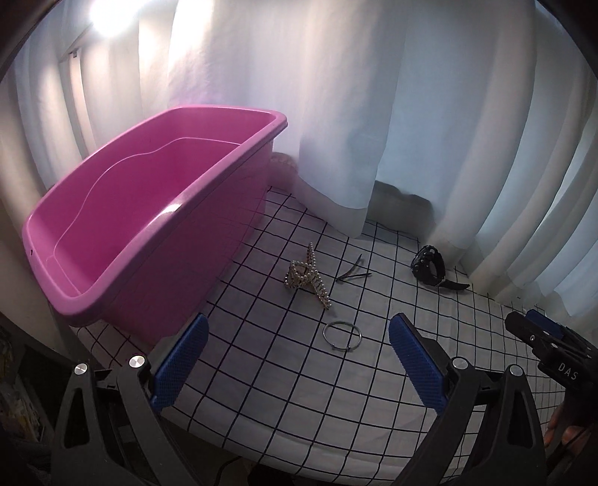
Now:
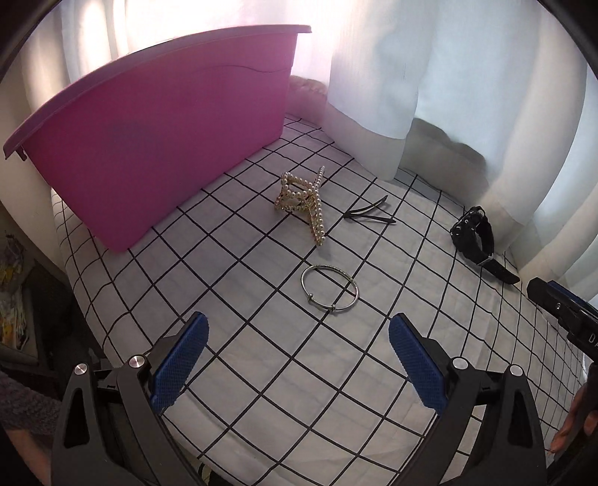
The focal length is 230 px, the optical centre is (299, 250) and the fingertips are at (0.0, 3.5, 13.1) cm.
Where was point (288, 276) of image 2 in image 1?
[314, 336]
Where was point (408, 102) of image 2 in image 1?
[371, 179]
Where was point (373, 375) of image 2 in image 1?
[384, 380]
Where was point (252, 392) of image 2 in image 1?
[319, 414]
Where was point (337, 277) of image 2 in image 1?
[345, 326]
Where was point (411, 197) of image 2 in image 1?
[377, 247]
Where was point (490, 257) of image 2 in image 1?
[443, 280]
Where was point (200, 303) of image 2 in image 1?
[261, 372]
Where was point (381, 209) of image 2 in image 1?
[359, 265]
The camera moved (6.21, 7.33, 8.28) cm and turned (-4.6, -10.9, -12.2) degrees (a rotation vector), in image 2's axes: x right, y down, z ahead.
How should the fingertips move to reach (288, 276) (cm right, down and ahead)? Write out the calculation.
Match in image 1: (314, 336)
Lens distortion: small
Corrected for the turn = (314, 336) rotated by (4.6, 10.9, 12.2) degrees = (341, 323)
Parallax in x = 341 - 288 = 53 px
Pixels from centre = 341 - 299 = 42 px
Depth = (focal length × move right - pixels from centre × move ahead) / parallax = (230 × 6.21 - 42 × 8.28) / 53 = (1428.3 - 347.76) / 53 = 1080.54 / 53 = 20.4 cm
Right of the camera = (x - centre x) × depth / focal length = (288 - 299) × 20.4 / 230 = -1.0 cm
Down from the camera = (y - centre y) × depth / focal length = (276 - 250) × 20.4 / 230 = 2.3 cm
Offset = (right, down, depth) - fingertips = (-1.0, 2.3, 20.4) - (0.0, 3.5, 13.1) = (-1.0, -1.2, 7.3) cm
Between the fingers? no
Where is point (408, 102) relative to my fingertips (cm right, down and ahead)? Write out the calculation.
Match in image 1: (371, 179)
Lens distortion: too large to triangulate
Depth ≈ 20.7 cm
Right of the camera ≈ 12.9 cm
Down from the camera ≈ -17.5 cm
Offset = (right, down, depth) - fingertips = (12.9, -17.5, 20.7) - (0.0, 3.5, 13.1) = (12.9, -21.0, 7.6) cm
Between the fingers? no
